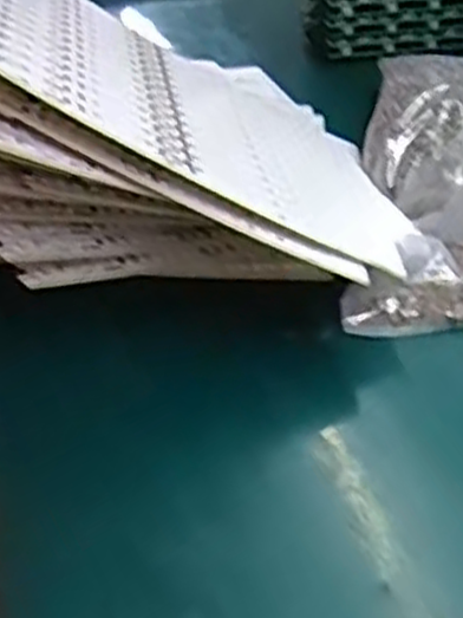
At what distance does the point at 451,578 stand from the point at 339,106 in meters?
0.623

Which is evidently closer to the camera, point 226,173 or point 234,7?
point 226,173

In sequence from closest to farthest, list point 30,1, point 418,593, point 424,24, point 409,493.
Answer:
point 418,593 → point 409,493 → point 30,1 → point 424,24

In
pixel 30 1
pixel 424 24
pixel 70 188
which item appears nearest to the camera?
pixel 70 188

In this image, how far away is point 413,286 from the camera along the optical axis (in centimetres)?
60.0

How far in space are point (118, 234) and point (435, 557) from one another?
11.04 inches

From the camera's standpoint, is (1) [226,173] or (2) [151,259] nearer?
(1) [226,173]

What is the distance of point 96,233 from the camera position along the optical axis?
0.594 meters

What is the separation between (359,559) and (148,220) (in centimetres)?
25.8

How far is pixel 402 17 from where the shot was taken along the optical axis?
913 millimetres

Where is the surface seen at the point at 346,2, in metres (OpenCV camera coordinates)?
(0.113, -0.301, 0.889)

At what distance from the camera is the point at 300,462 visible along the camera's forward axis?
0.511m

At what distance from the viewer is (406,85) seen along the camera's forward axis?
2.463 ft

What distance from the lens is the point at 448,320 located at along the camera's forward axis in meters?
0.607

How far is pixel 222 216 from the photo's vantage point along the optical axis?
0.527m

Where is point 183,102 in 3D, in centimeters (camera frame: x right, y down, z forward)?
(-3.3, -14.1, 62.4)

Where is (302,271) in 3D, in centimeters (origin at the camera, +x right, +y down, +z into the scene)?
(5.2, -2.8, 66.6)

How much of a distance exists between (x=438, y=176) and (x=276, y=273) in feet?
0.473

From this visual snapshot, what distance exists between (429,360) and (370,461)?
0.345 ft

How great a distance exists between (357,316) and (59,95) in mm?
236

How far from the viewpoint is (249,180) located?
1.868ft

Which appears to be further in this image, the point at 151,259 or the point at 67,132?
the point at 151,259

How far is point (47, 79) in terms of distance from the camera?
0.501 metres
